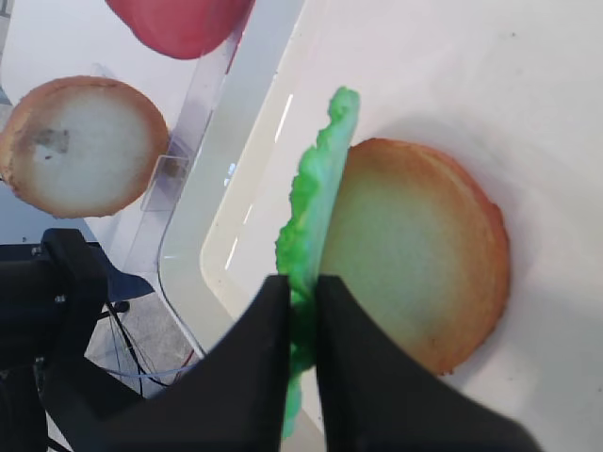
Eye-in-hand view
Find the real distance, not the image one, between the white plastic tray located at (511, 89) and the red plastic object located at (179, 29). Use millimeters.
roughly 164 millimeters
